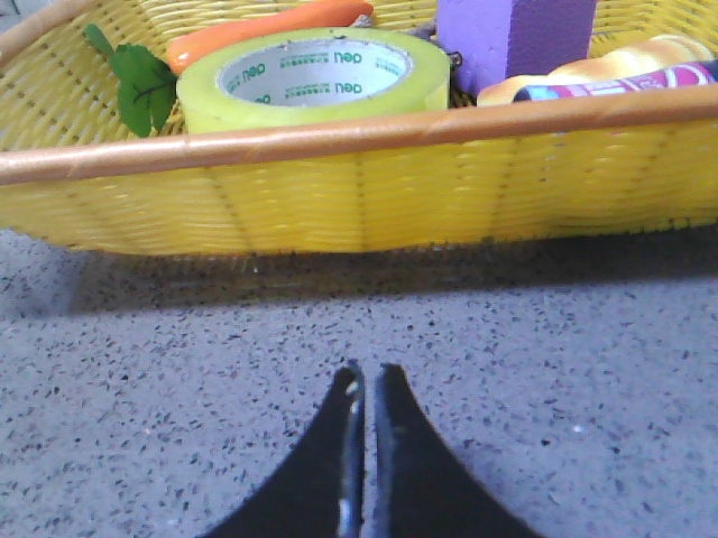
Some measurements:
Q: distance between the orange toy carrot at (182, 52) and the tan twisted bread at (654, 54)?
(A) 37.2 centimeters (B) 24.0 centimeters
(B) 24.0 centimeters
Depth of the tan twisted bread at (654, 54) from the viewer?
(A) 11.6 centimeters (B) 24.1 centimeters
(B) 24.1 centimeters
